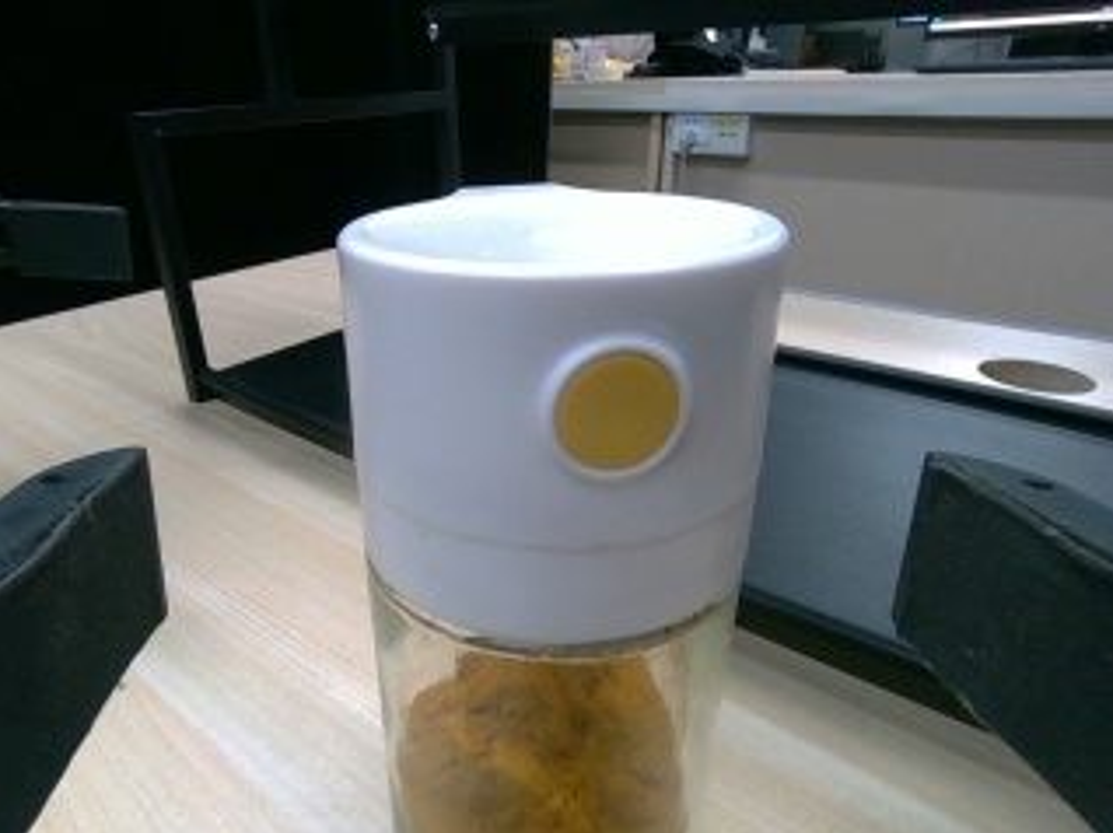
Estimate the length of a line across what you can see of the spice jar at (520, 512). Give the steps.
True size ≈ 5.3 cm
Endpoints: (365, 512), (750, 512)
Size in the image = 750 - 365 = 385 px
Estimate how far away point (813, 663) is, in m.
0.214
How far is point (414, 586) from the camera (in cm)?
10.5
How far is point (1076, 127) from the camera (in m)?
1.252
